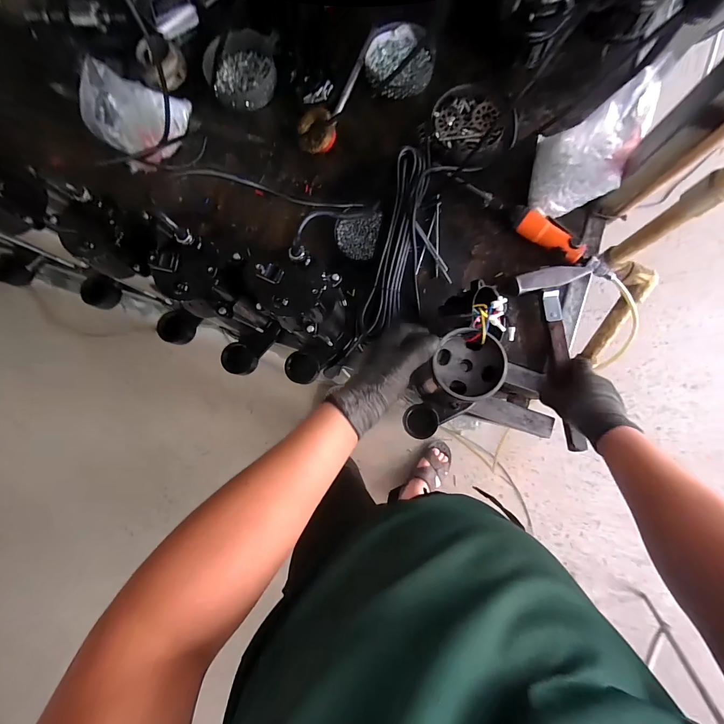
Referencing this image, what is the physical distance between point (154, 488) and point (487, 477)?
1.327m

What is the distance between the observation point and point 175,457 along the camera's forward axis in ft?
4.635

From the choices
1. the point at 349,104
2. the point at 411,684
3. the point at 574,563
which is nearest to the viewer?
the point at 411,684

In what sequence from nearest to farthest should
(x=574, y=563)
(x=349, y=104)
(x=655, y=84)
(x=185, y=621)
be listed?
(x=185, y=621), (x=655, y=84), (x=349, y=104), (x=574, y=563)

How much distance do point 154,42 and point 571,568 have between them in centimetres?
192.3

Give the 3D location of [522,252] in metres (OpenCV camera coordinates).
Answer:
(0.290, -0.197, 0.640)

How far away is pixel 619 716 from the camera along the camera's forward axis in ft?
0.648

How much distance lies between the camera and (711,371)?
5.003 feet

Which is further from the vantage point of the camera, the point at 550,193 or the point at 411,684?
the point at 550,193

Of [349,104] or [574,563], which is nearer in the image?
[349,104]

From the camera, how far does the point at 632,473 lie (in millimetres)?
420

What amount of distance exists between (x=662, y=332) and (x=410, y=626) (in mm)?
1645

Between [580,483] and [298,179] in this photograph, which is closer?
[298,179]

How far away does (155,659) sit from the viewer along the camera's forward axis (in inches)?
9.15

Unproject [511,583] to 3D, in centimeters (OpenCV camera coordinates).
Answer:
(11.9, 17.7, 28.2)

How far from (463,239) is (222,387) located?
3.653 ft

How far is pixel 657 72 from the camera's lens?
49.4 cm

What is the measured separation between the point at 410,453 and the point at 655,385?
97.4 cm

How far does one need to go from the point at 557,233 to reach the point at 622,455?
37.6 cm

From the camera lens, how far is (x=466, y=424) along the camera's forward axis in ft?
4.523

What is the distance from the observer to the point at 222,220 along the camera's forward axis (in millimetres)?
669

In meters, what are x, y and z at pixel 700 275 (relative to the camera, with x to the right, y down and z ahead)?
(1.376, -0.351, 1.439)

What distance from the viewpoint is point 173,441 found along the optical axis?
4.640 ft
